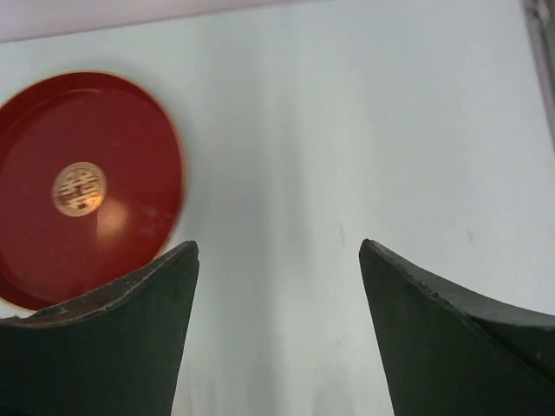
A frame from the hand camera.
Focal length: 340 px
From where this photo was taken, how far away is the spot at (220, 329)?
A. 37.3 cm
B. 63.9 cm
A

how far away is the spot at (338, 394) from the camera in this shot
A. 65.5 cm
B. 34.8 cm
B

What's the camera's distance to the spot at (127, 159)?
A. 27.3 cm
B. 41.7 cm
B

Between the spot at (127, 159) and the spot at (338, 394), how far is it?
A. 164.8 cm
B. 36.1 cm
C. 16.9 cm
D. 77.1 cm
B

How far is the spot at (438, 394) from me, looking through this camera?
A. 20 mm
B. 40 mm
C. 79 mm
C

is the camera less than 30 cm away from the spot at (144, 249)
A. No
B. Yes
A

